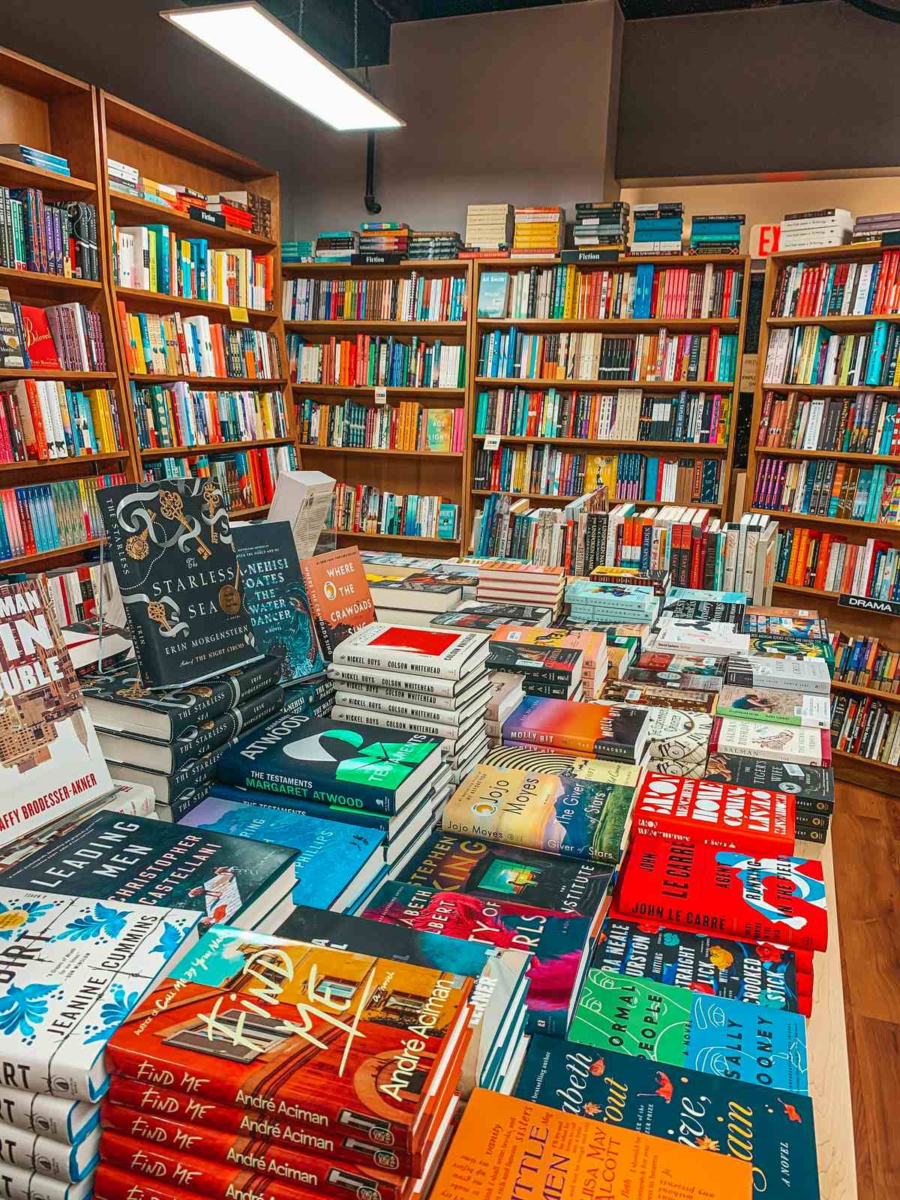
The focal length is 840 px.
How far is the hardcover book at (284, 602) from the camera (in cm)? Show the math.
Edge pixels: (254, 522), (295, 682)
Real size ≈ 33.7 cm
Size in the image = sqrt((295 - 254)^2 + (682 - 522)^2) = 165 px
Distance = focal length * real size / size in the image = 840 * 33.7 / 165 = 171.6 cm
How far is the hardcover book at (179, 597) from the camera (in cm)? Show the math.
Edge pixels: (151, 482), (196, 683)
Real size ≈ 35.1 cm
Size in the image = sqrt((196 - 151)^2 + (683 - 482)^2) = 206 px
Distance = focal length * real size / size in the image = 840 * 35.1 / 206 = 143.1 cm
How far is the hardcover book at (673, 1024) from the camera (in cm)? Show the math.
Edge pixels: (575, 1005), (806, 1056)
Real size ≈ 29.8 cm
Size in the image = sqrt((806 - 575)^2 + (1056 - 1005)^2) = 237 px
Distance = focal length * real size / size in the image = 840 * 29.8 / 237 = 105.6 cm
